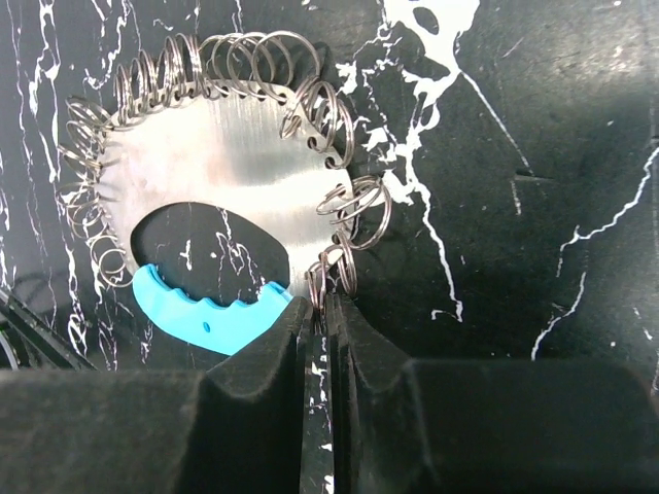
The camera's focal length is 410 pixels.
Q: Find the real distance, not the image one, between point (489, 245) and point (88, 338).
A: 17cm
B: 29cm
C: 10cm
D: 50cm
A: B
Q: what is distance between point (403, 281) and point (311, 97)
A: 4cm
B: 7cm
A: B
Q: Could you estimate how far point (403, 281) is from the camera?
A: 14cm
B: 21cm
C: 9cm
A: A
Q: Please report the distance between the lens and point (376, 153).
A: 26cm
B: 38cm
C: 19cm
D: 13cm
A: D
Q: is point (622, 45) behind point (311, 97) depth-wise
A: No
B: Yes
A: A
